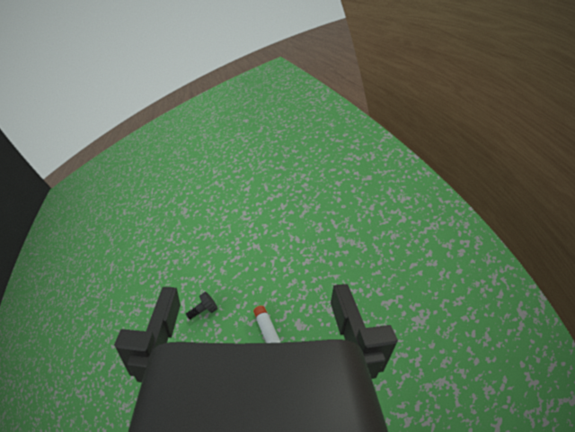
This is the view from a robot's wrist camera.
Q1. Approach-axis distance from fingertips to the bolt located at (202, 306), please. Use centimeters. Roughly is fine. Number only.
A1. 10

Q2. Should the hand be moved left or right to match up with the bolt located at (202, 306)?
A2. left

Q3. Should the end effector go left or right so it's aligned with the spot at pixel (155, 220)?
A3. left

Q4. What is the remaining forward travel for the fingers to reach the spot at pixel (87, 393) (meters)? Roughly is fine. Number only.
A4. 0.03

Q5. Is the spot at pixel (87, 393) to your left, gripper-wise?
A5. yes

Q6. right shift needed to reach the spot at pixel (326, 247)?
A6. yes

